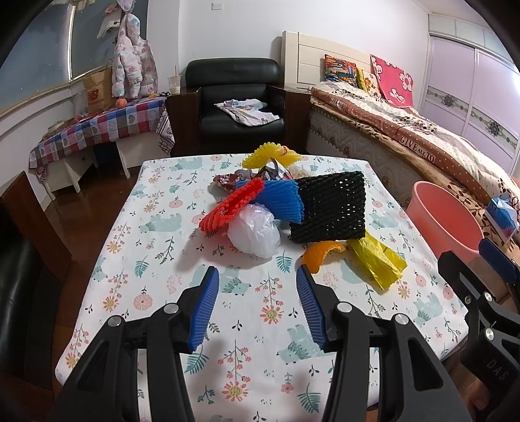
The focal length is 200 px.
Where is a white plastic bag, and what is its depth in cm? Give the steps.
Position in the image: (253, 232)
Endpoints: (239, 250), (273, 216)
Size in the image = √((273 − 239)² + (250 − 216)²) = 48 px
Actual size ≈ 5.2 cm
Distance from the camera = focal length × actual size ÷ size in the image = 200 × 5.2 ÷ 48 = 21.7 cm
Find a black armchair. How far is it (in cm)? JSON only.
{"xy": [203, 129], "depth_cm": 108.8}
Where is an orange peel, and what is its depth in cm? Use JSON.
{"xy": [313, 258], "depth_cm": 21.2}
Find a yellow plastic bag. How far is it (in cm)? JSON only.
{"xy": [382, 261], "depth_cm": 20.2}
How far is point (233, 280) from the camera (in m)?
0.21
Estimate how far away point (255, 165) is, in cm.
26.4
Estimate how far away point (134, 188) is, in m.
0.32
